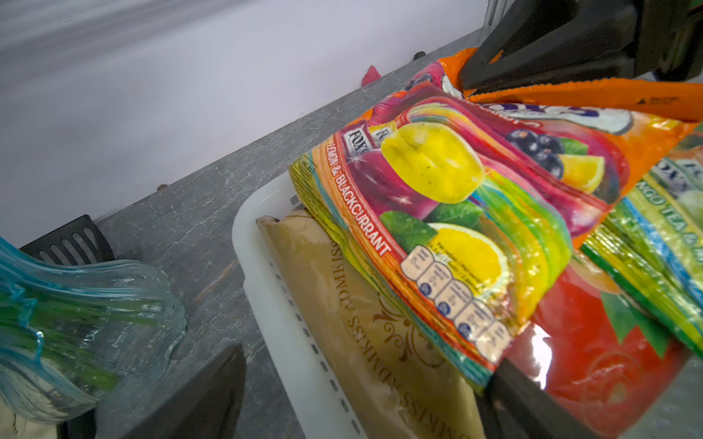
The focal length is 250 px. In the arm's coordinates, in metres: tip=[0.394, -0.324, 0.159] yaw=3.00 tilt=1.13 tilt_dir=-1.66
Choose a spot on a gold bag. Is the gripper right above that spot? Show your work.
Gold bag: pixel (361, 323)
Going straight down, the gripper lands at: (361, 367)
Gap right in the image ≈ 0.001 m
Gap up in the image ≈ 0.016 m
Image right, in the arm's axes = (cos(yaw), sin(yaw)) = (cos(3.00), sin(3.00)) = (-0.990, 0.141)
Image up, in the arm's axes = (-sin(yaw), cos(yaw)) = (-0.141, -0.990)
Move = gap right × image right + gap up × image up = 0.001 × (-0.990, 0.141) + 0.016 × (-0.141, -0.990) = (-0.003, -0.016) m
New position = tip + move = (0.394, -0.324) + (-0.003, -0.016) = (0.391, -0.340) m
Distance to move = √((-0.003)² + (-0.016)²) = 0.016 m
Lined up (within 0.02 m)? 0.016 < 0.02, so yes
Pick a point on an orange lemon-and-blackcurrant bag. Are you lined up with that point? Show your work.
Orange lemon-and-blackcurrant bag: pixel (438, 213)
Going straight down, the gripper lands at: (361, 367)
Gap right in the image ≈ 0.036 m
Gap up in the image ≈ 0.040 m
Image right, in the arm's axes = (cos(yaw), sin(yaw)) = (cos(3.00), sin(3.00)) = (-0.990, 0.141)
Image up, in the arm's axes = (-sin(yaw), cos(yaw)) = (-0.141, -0.990)
Move = gap right × image right + gap up × image up = 0.036 × (-0.990, 0.141) + 0.040 × (-0.141, -0.990) = (-0.041, -0.035) m
New position = tip + move = (0.394, -0.324) + (-0.041, -0.035) = (0.353, -0.359) m
Distance to move = √((-0.041)² + (-0.035)²) = 0.054 m
Lined up (within 0.02 m)? 0.054 ≥ 0.02, so no
